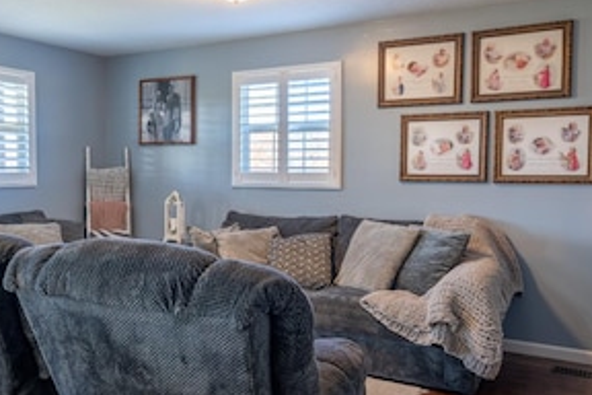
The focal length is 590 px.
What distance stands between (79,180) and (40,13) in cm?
196

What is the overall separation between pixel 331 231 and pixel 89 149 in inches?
105

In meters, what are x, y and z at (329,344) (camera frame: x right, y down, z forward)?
(0.11, 0.55, 2.29)

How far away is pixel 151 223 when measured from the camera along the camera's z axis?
5.89m

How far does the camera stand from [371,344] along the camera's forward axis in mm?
3862

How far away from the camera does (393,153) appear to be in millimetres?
4816

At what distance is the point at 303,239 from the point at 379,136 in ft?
3.36

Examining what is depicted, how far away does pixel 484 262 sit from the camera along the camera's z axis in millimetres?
3875

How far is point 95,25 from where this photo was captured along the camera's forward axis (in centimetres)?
458

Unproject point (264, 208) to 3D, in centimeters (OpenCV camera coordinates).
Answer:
(-31, 10, 533)

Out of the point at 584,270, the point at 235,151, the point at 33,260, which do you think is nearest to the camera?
the point at 33,260

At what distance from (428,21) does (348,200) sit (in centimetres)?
149

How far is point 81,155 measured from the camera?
569 cm

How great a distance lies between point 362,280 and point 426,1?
1.97 m

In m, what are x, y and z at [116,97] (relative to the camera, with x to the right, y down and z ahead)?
(-1.88, -1.04, 5.94)

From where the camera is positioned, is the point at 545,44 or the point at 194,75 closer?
the point at 545,44

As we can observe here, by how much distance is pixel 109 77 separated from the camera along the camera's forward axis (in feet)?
19.6

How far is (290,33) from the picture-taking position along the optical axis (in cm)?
511

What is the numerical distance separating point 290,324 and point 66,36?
4.21m

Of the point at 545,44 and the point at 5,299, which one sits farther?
the point at 545,44

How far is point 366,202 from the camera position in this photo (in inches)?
194

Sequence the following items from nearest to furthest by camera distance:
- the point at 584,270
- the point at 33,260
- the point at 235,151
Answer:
the point at 33,260
the point at 584,270
the point at 235,151

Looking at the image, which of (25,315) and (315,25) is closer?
(25,315)
